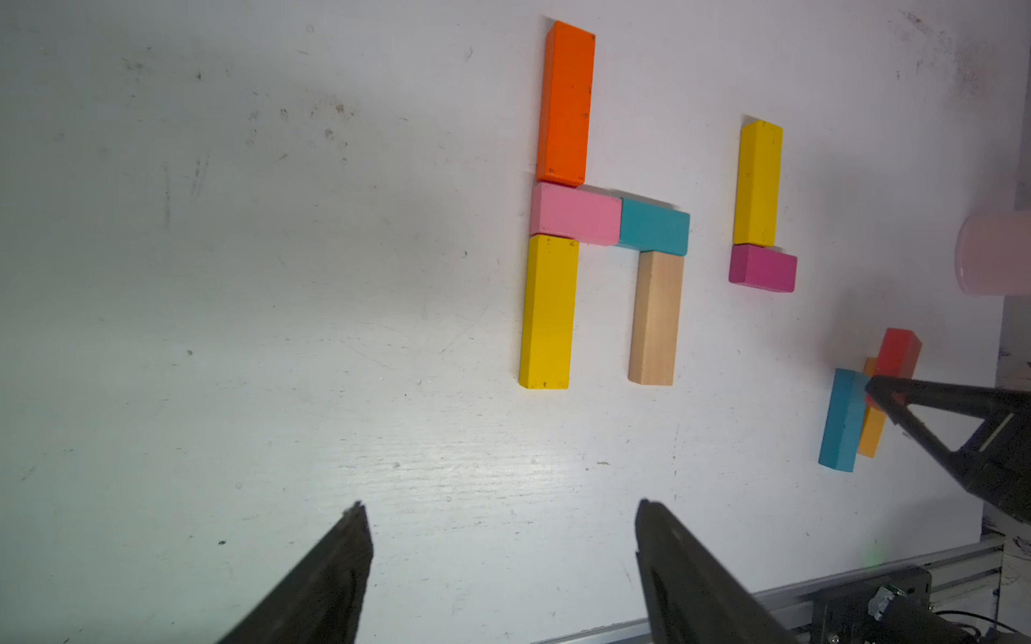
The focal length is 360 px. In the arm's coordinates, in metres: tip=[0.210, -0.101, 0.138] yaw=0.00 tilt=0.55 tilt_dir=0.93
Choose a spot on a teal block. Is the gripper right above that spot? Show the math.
Teal block: pixel (653, 226)
Going straight down, the gripper lands at: (436, 399)
Gap right in the picture ≈ 0.145 m
Gap up in the picture ≈ 0.103 m
Picture right, in the arm's axes = (cos(yaw), sin(yaw)) = (cos(0.00), sin(0.00)) = (1.000, 0.000)
Picture up, in the arm's axes = (-sin(yaw), cos(yaw)) = (0.000, 1.000)
Move = gap right × picture right + gap up × picture up = 0.145 × (1.000, 0.000) + 0.103 × (0.000, 1.000) = (0.145, 0.103) m
Goal = tip + move = (0.210, -0.101) + (0.145, 0.103) = (0.355, 0.002) m
Length of the move = √(0.145² + 0.103²) = 0.178 m
Lined up (within 0.02 m)? 0.178 ≥ 0.02, so no
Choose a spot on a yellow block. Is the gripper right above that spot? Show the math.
Yellow block: pixel (553, 262)
Going straight down, the gripper lands at: (436, 399)
Gap right in the picture ≈ 0.069 m
Gap up in the picture ≈ 0.077 m
Picture right, in the arm's axes = (cos(yaw), sin(yaw)) = (cos(0.00), sin(0.00)) = (1.000, 0.000)
Picture up, in the arm's axes = (-sin(yaw), cos(yaw)) = (0.000, 1.000)
Move = gap right × picture right + gap up × picture up = 0.069 × (1.000, 0.000) + 0.077 × (0.000, 1.000) = (0.069, 0.077) m
Goal = tip + move = (0.210, -0.101) + (0.069, 0.077) = (0.279, -0.024) m
Length of the move = √(0.069² + 0.077²) = 0.103 m
Lined up (within 0.02 m)? 0.103 ≥ 0.02, so no
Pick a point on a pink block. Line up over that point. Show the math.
Pink block: pixel (571, 213)
Going straight down, the gripper lands at: (436, 399)
Gap right in the picture ≈ 0.081 m
Gap up in the picture ≈ 0.106 m
Picture right, in the arm's axes = (cos(yaw), sin(yaw)) = (cos(0.00), sin(0.00)) = (1.000, 0.000)
Picture up, in the arm's axes = (-sin(yaw), cos(yaw)) = (0.000, 1.000)
Move = gap right × picture right + gap up × picture up = 0.081 × (1.000, 0.000) + 0.106 × (0.000, 1.000) = (0.081, 0.106) m
Goal = tip + move = (0.210, -0.101) + (0.081, 0.106) = (0.291, 0.005) m
Length of the move = √(0.081² + 0.106²) = 0.133 m
Lined up before the move (within 0.02 m)? 0.133 ≥ 0.02, so no
